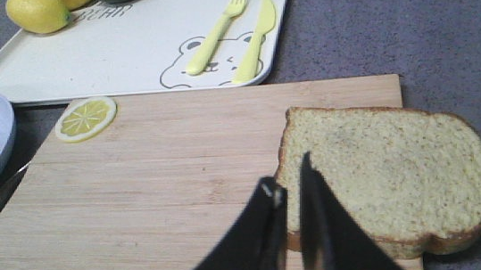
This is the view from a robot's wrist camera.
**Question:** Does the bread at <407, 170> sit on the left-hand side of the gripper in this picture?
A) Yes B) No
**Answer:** B) No

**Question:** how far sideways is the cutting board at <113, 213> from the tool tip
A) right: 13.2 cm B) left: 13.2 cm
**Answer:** B) left: 13.2 cm

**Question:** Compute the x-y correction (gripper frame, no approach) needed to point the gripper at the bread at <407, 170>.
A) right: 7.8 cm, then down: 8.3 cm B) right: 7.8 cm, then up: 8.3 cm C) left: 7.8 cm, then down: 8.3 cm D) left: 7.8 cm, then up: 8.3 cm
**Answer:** A) right: 7.8 cm, then down: 8.3 cm

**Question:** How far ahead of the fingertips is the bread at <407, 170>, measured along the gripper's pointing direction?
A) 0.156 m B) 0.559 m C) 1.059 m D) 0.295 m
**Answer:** A) 0.156 m

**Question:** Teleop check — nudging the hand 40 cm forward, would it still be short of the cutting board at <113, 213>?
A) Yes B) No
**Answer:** B) No

